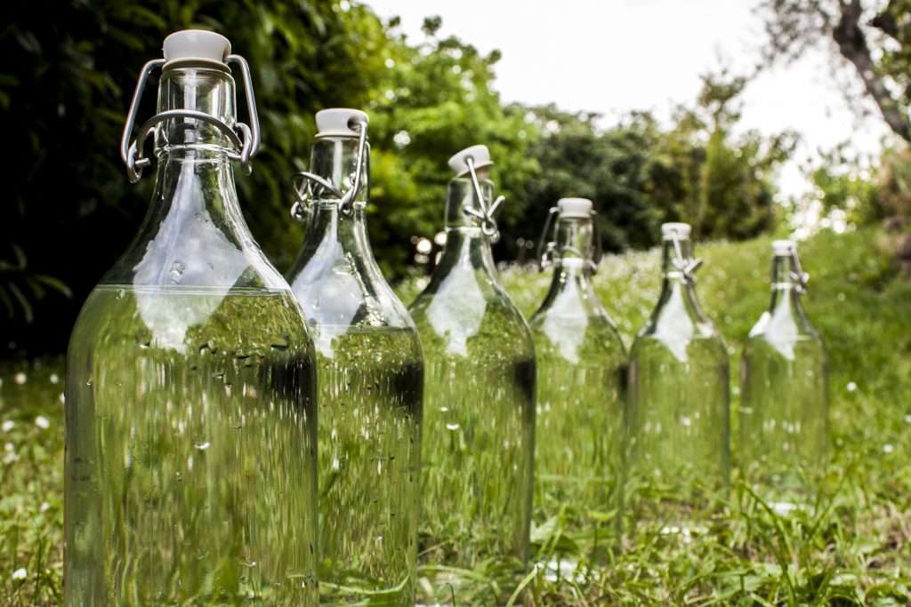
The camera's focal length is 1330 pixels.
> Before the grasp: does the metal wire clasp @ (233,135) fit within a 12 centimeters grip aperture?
Yes.
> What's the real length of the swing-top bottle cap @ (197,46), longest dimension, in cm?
2.4 centimeters.
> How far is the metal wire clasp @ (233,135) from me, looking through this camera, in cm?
49.0 centimeters.
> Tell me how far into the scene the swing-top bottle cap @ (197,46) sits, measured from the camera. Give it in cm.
48.4 centimeters.
